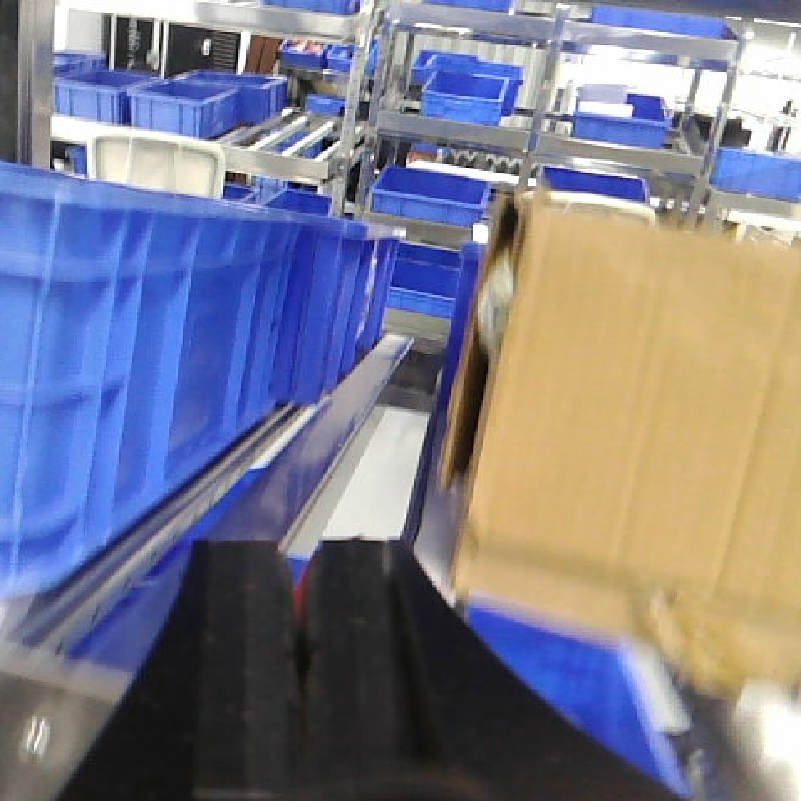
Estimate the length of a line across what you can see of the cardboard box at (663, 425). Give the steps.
Real size ≈ 17.4 cm
Edge pixels: (627, 631), (698, 236)
Apparent size = √((698 - 627)² + (631 - 236)²) = 401 px
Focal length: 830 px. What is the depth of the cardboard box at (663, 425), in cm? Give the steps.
Depth = focal length × real size / apparent size = 830 × 17.4 / 401 = 36.0 cm
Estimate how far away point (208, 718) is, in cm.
7.8
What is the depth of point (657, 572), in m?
0.359
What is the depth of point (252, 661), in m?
0.087
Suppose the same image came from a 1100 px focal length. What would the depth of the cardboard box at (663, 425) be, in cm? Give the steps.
Depth = focal length × real size / apparent size = 1100 × 17.4 / 401 = 47.7 cm
